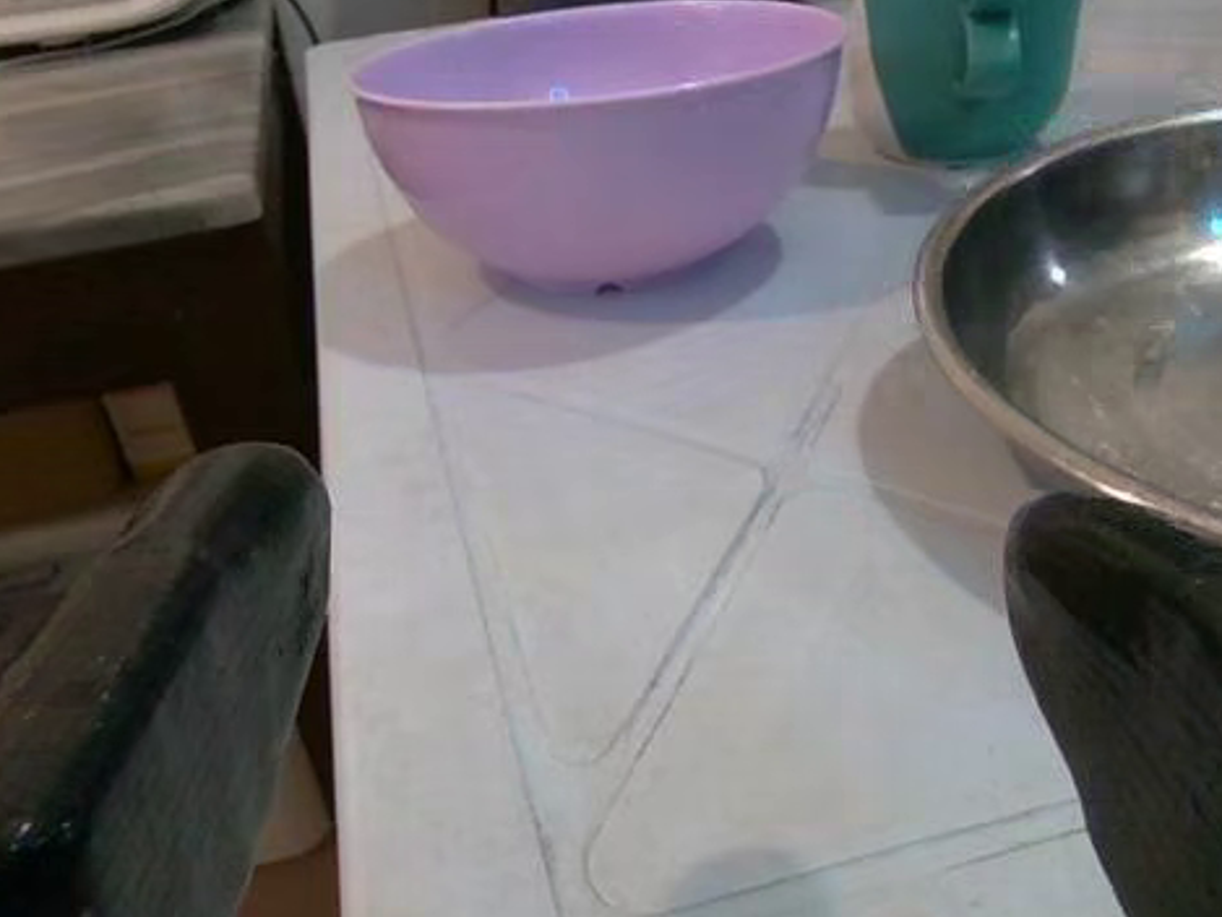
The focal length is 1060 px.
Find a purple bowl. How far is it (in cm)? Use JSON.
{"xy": [595, 147], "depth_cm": 24.8}
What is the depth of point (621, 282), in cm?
29.8
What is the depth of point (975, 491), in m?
0.209
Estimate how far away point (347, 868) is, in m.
0.150
